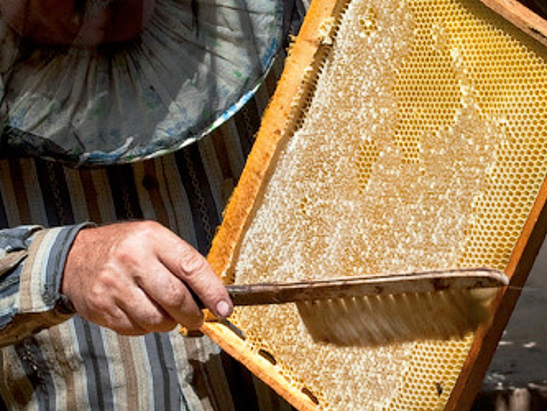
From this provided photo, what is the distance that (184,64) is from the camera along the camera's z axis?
1.64m

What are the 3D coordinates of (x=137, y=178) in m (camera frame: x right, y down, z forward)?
(-0.17, -0.03, 1.74)

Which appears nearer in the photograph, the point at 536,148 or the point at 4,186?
the point at 536,148

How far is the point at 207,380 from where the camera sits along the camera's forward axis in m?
1.72

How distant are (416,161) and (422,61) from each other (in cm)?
11

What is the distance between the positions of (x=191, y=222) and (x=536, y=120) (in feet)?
1.72

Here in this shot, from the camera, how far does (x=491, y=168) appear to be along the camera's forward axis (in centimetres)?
141

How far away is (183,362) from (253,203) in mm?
268

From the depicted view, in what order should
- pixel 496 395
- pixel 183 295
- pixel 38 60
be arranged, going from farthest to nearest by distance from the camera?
pixel 496 395
pixel 38 60
pixel 183 295

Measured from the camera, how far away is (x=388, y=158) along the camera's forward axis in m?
1.53

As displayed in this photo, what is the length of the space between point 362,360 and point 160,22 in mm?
486

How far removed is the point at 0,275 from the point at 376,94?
466 millimetres

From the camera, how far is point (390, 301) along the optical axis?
1.45 meters

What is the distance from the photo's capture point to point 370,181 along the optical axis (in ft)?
5.07

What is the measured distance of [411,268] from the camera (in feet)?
4.85

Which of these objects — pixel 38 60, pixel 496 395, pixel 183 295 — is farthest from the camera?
pixel 496 395

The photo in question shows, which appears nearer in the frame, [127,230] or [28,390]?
[127,230]

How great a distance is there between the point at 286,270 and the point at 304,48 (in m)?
0.26

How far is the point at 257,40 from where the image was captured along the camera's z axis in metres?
1.66

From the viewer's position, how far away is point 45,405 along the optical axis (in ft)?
5.65

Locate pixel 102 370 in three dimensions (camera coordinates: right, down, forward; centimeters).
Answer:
(-21, 21, 171)

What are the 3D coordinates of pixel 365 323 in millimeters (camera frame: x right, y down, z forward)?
(99, 127, 1479)
